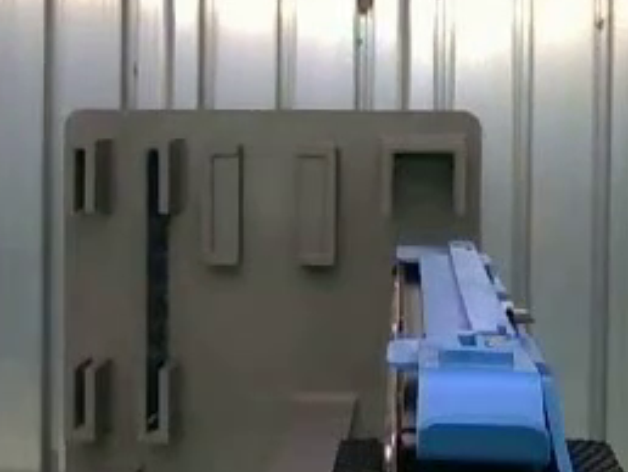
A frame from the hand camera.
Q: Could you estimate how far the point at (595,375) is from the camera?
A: 48.5 cm.
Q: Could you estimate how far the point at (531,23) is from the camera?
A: 46.9 cm.
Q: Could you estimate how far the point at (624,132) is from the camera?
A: 46.8 cm.
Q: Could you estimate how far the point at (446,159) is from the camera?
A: 46.8 cm.
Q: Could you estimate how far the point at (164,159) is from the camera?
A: 46.4 cm.
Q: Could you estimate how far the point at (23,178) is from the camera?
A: 50.6 cm.
